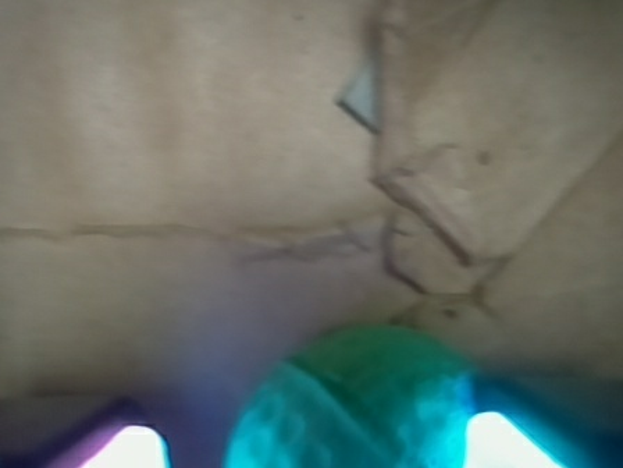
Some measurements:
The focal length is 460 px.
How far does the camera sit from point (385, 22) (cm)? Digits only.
7.0

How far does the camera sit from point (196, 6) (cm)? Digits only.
6.9

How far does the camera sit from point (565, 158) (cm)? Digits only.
7.4

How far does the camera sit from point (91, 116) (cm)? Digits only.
6.9

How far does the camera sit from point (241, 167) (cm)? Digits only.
7.1

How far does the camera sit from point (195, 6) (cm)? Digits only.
6.8

